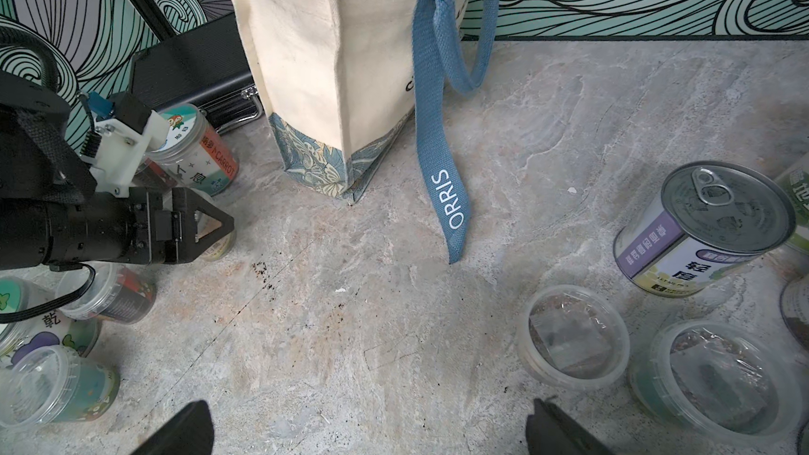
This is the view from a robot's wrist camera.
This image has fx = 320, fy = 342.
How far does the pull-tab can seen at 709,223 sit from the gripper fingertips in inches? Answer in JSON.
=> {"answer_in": 11.4}
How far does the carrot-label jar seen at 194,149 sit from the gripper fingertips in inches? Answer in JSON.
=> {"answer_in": 16.5}
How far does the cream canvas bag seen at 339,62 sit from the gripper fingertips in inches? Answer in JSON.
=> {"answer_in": 9.4}
